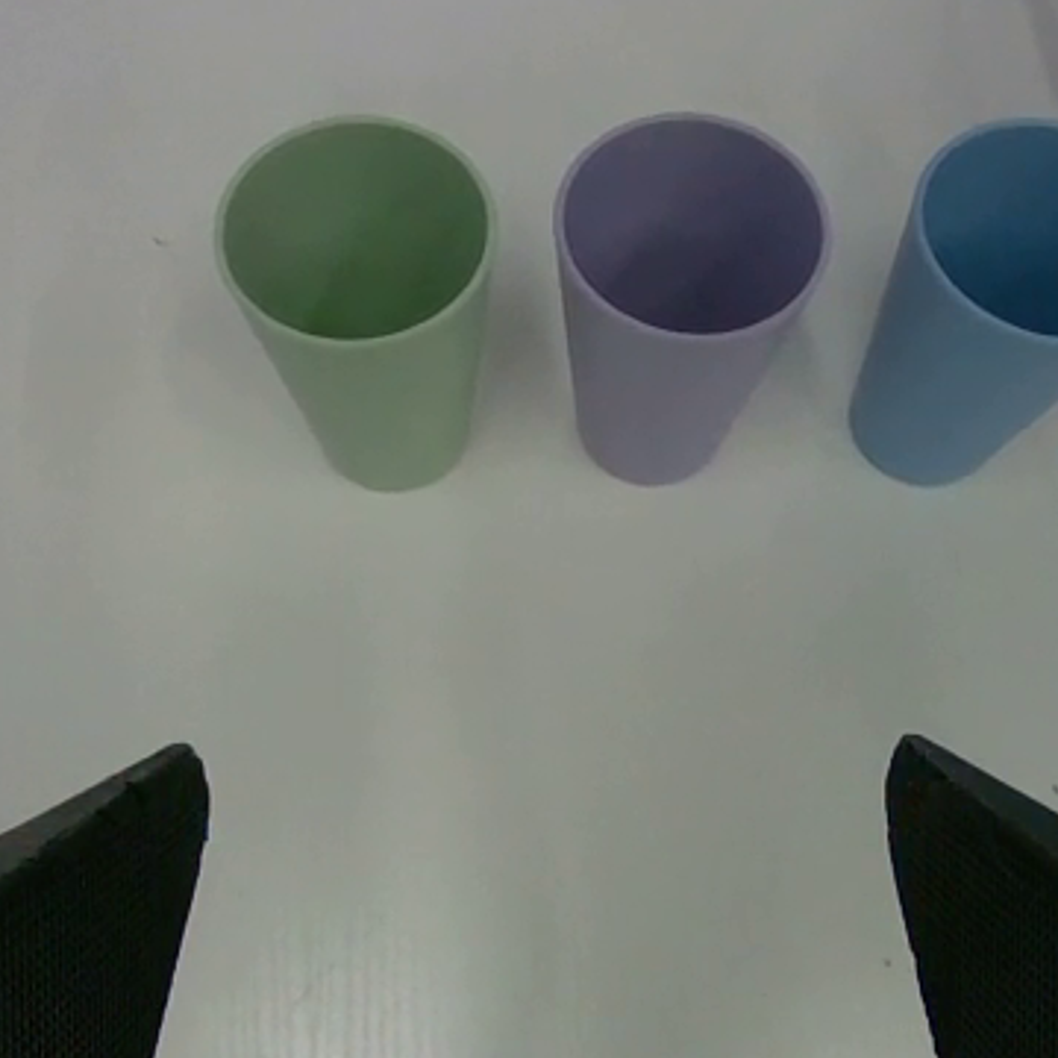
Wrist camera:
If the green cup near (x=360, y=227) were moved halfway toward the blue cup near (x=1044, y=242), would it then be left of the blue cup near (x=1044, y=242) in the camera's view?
yes
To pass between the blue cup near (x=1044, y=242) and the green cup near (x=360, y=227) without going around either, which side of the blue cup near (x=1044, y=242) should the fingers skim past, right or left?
left
